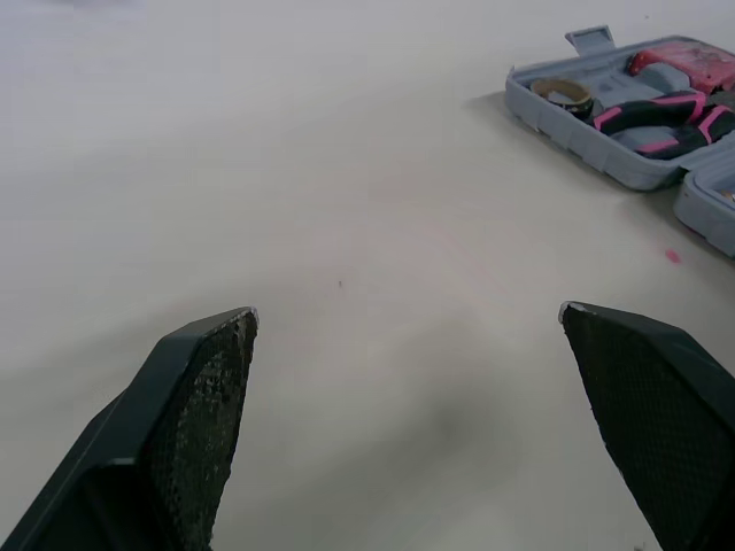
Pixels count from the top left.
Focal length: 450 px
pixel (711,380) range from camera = 63 mm.
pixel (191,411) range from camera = 66 mm.
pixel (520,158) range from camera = 240 mm.
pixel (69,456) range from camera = 57 mm.
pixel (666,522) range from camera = 68 mm.
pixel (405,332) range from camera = 159 mm.
